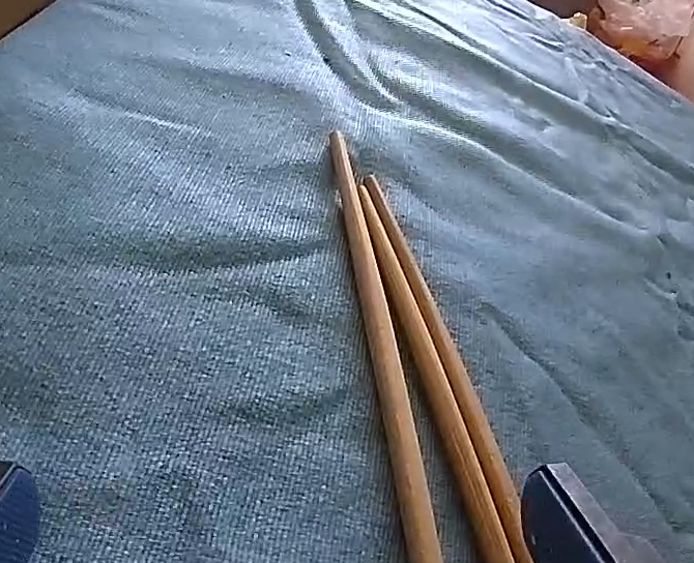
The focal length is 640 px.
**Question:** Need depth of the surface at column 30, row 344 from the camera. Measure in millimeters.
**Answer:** 131 millimeters from the camera.

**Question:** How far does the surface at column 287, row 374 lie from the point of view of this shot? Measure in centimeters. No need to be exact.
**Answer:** Maybe 16 centimeters.

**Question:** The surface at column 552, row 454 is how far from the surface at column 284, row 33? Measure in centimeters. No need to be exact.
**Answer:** My estimate is 22 centimeters.

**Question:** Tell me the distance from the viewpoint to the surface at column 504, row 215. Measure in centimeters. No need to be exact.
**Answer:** Depth: 25 centimeters.

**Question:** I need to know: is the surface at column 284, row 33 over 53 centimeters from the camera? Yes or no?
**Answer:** no

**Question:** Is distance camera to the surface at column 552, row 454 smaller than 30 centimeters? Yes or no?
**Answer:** yes

